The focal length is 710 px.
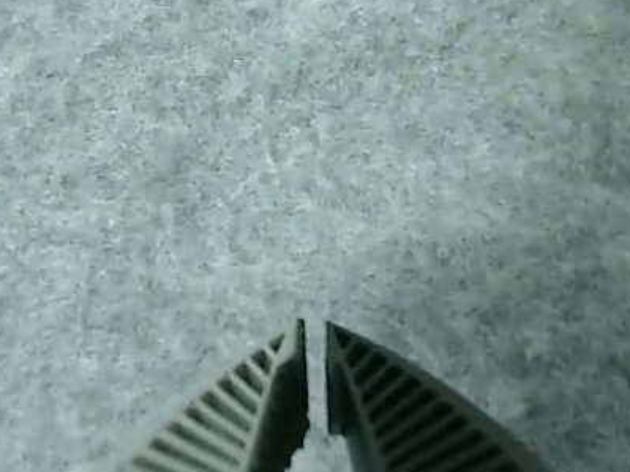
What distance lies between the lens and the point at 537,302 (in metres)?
0.161

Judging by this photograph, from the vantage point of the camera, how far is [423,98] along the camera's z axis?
17.7 centimetres

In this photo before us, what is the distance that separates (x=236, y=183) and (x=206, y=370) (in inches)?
1.81

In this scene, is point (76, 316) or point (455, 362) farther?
point (76, 316)

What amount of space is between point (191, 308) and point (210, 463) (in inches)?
3.40

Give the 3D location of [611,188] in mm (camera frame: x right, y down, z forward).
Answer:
(70, -11, 163)

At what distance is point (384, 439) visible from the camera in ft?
0.314

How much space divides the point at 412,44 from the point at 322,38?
0.078ft

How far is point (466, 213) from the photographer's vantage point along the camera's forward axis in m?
0.168

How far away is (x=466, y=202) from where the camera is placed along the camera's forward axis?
0.169 metres

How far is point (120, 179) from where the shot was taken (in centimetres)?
18.7

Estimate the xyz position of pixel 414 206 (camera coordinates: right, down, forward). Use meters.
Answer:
(0.024, -0.007, 0.171)

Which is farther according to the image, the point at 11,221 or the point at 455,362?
the point at 11,221

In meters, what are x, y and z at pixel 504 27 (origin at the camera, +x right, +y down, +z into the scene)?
(0.048, -0.053, 0.177)

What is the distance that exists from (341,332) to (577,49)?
0.331ft

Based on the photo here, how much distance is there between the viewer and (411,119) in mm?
177

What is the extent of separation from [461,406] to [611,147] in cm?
9.4

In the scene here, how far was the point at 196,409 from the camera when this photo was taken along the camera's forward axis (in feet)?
0.336

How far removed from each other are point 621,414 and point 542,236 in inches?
1.69

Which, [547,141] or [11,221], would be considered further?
[11,221]

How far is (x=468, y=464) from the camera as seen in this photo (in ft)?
0.293
